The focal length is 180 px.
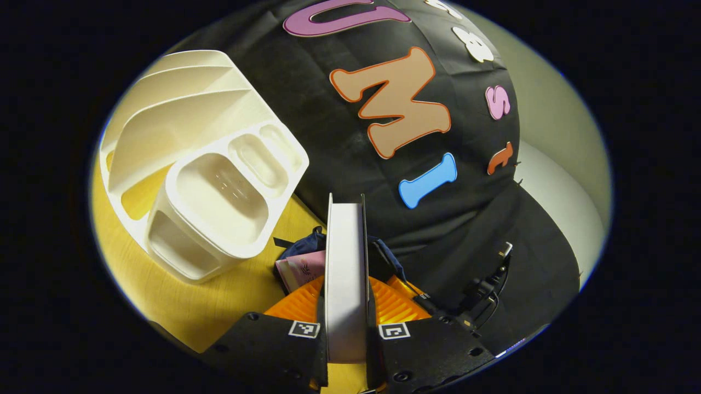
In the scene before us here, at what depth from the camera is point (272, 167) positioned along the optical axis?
223 mm

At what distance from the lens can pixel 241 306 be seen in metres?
0.182

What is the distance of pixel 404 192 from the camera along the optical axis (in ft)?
2.113

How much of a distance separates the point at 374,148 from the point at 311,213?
1.135ft

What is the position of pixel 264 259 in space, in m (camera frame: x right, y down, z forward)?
(-0.168, 0.133, 0.299)

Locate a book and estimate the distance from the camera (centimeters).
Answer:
(346, 273), 12.1 centimeters

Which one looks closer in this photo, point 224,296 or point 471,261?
point 224,296

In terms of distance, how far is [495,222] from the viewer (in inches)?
26.22

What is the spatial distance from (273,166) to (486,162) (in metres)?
0.861

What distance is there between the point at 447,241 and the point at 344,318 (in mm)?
781

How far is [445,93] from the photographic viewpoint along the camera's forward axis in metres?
0.382

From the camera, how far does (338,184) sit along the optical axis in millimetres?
572

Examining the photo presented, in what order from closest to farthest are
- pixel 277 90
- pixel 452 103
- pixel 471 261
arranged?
pixel 277 90
pixel 452 103
pixel 471 261

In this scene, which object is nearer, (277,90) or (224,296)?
(224,296)

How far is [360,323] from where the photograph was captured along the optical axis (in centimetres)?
9.1

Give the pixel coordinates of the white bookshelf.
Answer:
(208, 163)

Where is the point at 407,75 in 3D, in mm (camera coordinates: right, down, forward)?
(153, -375, 333)

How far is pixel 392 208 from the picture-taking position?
0.678 meters

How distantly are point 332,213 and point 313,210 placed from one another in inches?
19.00

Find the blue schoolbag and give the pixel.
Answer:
(306, 246)
